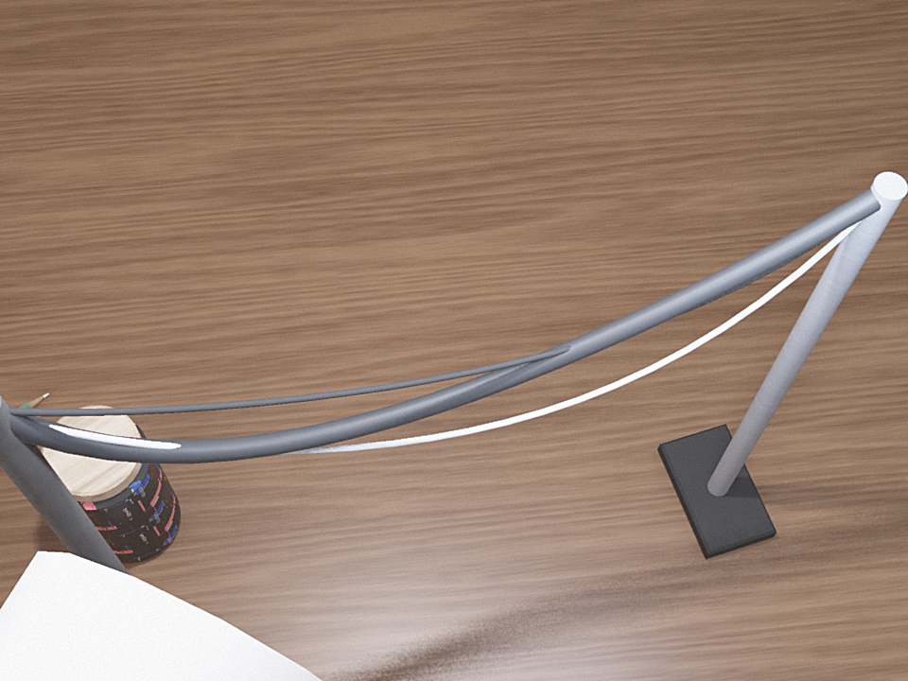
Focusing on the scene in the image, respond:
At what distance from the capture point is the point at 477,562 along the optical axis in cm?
91.7

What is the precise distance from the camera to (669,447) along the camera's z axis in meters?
0.945

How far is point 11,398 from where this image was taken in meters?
0.971

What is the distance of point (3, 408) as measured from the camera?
19.31 inches

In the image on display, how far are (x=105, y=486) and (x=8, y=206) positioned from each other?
14.53 inches

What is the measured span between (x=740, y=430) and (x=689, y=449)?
113mm

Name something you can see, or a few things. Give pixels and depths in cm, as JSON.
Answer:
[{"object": "jar", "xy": [120, 492], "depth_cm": 80.6}]

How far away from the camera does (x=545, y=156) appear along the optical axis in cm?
108.8

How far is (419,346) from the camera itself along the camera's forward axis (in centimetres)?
99.9

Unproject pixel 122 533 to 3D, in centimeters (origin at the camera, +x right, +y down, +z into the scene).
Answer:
(-22.7, 13.3, 85.1)

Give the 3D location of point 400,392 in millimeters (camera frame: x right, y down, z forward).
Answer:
(-42, 41, 979)

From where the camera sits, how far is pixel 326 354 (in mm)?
994

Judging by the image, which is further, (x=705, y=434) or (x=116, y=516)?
(x=705, y=434)

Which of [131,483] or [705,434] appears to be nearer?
[131,483]

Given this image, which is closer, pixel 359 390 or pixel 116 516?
pixel 359 390

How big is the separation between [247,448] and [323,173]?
1.700ft

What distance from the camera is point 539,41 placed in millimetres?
1148

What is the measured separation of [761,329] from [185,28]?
1.929ft
